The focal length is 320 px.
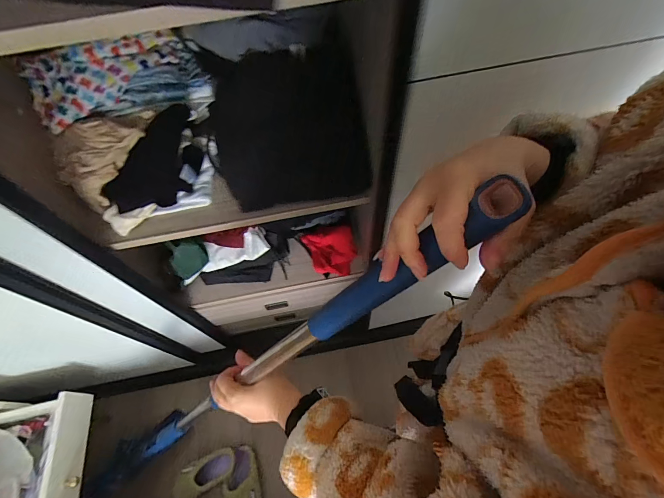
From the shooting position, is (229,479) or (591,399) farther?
(229,479)

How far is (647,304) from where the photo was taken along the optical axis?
148 millimetres

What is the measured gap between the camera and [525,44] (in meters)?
0.326

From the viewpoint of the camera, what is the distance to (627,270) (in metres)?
0.157

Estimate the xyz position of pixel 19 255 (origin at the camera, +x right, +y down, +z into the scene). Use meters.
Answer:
(-0.517, 0.011, 0.530)

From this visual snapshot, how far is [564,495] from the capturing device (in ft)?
0.504

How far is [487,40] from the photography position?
0.317 meters

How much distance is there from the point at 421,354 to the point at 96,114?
76.5 centimetres

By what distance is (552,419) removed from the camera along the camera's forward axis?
0.555 ft

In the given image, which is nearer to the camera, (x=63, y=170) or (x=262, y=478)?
(x=63, y=170)

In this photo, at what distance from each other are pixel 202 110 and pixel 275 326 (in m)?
0.823

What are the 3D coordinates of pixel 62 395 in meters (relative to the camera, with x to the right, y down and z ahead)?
(-0.713, 0.387, 0.846)

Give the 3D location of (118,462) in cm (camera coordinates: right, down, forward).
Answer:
(-64.8, 64.5, 96.8)

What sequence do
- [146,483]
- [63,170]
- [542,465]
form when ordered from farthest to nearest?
[146,483] > [63,170] > [542,465]

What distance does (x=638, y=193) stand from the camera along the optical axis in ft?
0.725

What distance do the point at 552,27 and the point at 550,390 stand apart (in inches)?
13.46

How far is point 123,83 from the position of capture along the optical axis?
0.654 meters

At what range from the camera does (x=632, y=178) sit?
22.0 cm

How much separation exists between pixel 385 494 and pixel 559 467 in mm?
133

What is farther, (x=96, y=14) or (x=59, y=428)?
(x=59, y=428)

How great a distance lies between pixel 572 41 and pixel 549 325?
12.67 inches

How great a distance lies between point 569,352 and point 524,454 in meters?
0.066

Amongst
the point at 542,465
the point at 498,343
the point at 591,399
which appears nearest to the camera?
the point at 591,399
